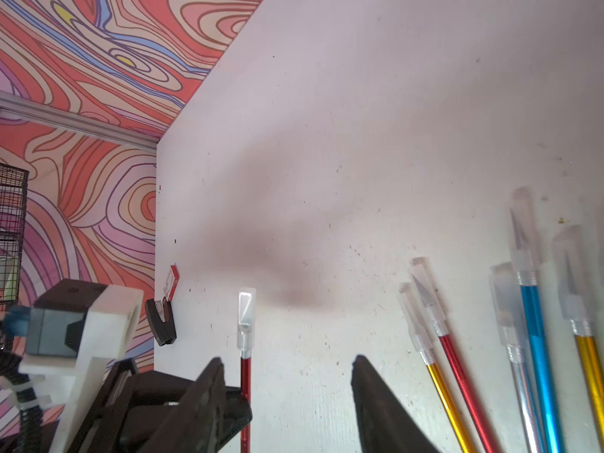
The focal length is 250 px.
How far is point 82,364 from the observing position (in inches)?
5.44

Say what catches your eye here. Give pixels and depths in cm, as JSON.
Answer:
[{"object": "black clip", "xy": [162, 321], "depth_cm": 54.4}]

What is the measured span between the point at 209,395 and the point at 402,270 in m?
0.19

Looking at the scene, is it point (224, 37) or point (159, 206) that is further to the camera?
point (159, 206)

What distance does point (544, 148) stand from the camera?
0.17 metres

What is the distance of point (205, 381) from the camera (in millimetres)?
77

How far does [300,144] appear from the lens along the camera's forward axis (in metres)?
0.32

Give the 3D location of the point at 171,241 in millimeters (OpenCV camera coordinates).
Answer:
(-320, 35, 605)

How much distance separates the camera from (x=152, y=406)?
0.545 feet

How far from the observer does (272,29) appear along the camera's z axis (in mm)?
378

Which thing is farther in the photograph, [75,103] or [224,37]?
[75,103]

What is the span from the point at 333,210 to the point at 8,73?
0.75 metres

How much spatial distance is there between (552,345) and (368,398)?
0.493ft

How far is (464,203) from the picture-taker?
195 millimetres

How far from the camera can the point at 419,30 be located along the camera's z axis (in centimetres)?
22.7

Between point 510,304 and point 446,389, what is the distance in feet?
0.24

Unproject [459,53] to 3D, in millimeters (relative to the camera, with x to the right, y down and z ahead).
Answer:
(123, -126, 204)

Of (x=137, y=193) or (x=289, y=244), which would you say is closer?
(x=289, y=244)
